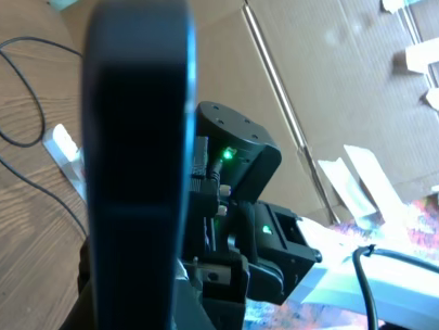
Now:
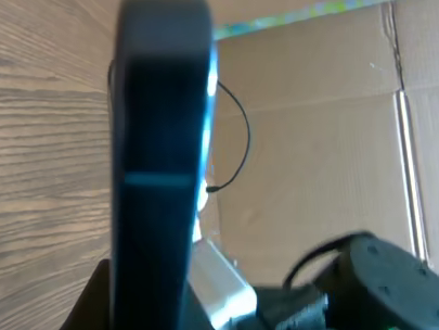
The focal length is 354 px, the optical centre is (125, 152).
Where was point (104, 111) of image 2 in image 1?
out of view
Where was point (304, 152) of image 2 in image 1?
hidden
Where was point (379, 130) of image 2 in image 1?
[240, 47]
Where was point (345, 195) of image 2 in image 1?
hidden
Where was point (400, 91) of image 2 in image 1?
[245, 6]
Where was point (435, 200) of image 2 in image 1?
[298, 93]
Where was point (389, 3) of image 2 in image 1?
out of view
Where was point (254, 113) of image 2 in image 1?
hidden
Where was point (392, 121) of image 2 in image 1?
[247, 34]
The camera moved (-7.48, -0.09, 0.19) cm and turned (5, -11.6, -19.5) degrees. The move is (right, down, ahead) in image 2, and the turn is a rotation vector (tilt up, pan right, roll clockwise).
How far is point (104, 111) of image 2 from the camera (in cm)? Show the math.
Match in image 1: out of view, so can't triangulate
Depth by eye ≈ 45.0 cm
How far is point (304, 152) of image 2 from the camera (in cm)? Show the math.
Match in image 1: hidden, so can't triangulate
Depth by eye ≈ 89.0 cm
